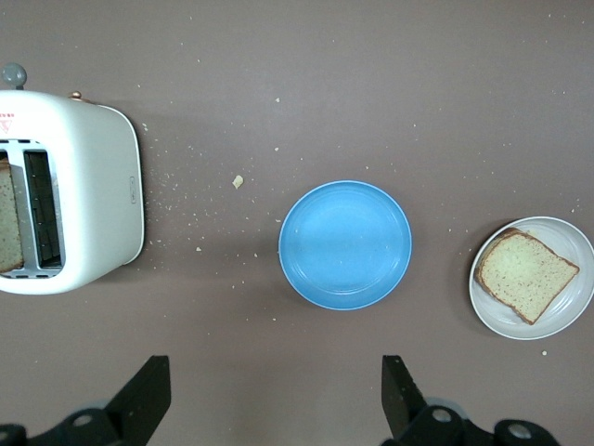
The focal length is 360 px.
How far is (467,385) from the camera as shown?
0.604 m

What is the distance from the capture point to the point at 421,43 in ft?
1.667

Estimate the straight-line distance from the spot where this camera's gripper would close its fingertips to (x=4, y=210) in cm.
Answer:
36.7

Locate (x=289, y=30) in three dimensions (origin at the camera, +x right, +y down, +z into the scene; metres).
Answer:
(-0.015, -0.276, 0.503)

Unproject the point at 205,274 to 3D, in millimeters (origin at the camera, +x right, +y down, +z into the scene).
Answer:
(-148, 75, 564)

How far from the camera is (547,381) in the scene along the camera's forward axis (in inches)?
23.80

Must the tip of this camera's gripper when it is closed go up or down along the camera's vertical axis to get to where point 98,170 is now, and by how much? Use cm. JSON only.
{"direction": "up", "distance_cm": 12.7}

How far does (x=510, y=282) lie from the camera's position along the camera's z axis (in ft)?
1.807

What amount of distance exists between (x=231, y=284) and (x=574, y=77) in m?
0.596

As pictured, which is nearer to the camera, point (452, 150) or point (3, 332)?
point (452, 150)

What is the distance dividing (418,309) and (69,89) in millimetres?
622

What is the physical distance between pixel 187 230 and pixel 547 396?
2.171 ft

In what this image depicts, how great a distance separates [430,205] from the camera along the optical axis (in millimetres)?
550

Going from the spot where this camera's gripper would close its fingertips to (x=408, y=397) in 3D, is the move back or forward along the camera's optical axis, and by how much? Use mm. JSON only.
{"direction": "back", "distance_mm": 49}

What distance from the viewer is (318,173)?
0.539 metres

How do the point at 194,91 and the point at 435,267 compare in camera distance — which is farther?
the point at 435,267

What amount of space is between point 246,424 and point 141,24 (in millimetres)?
644

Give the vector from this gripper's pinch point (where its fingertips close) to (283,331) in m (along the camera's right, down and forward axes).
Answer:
(-0.016, 0.107, 0.419)

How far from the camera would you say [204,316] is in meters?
0.576

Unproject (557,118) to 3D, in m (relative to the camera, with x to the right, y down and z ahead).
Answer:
(0.382, -0.161, 0.529)

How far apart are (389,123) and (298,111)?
0.134 m

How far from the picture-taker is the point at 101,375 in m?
0.593

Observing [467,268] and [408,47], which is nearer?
[408,47]

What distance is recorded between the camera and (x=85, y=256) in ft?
1.308

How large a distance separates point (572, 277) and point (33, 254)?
28.89 inches
